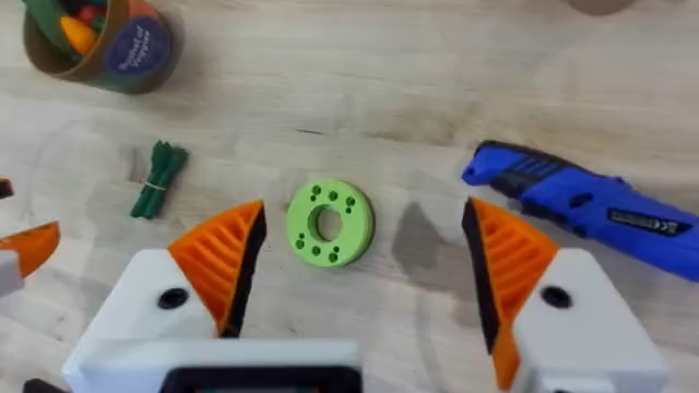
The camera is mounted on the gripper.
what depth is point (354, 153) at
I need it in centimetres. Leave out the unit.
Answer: 41.4
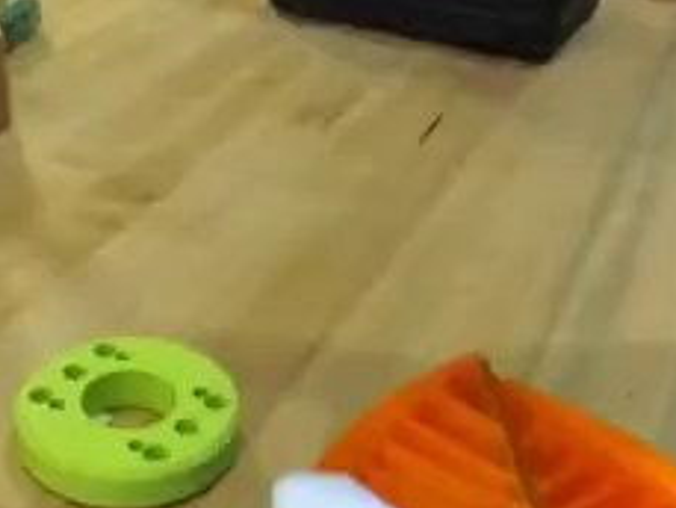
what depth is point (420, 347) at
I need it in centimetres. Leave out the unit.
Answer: 49.6
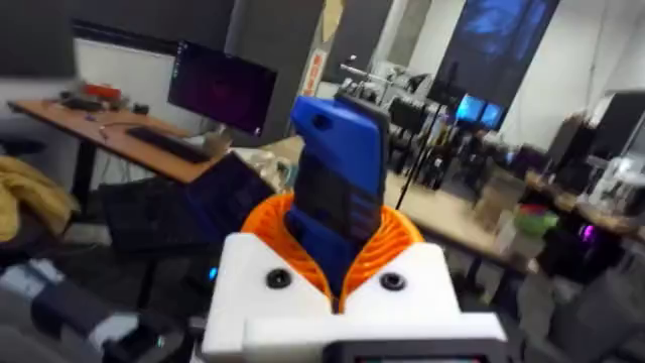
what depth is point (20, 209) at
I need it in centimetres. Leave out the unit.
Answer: 154.2
